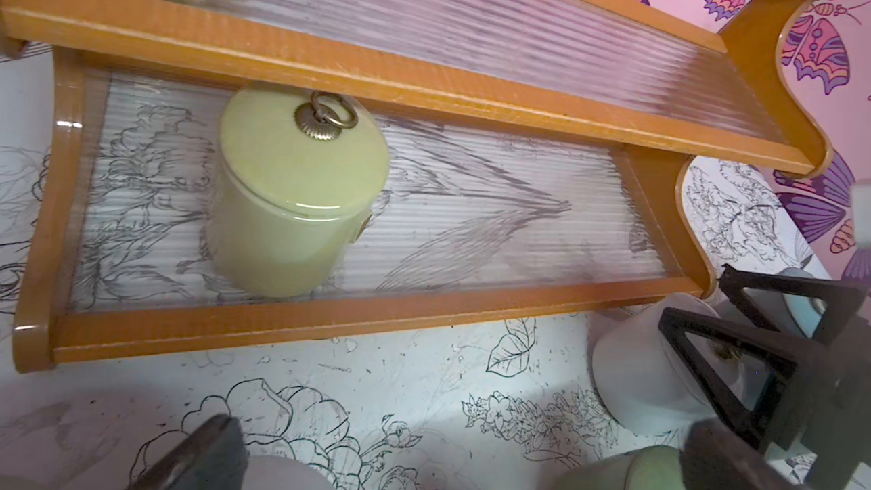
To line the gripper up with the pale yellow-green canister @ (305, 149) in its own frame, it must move 0.010 m up.
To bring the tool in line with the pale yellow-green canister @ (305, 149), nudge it left.
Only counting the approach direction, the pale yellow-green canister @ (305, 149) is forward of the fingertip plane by 0.125 m.
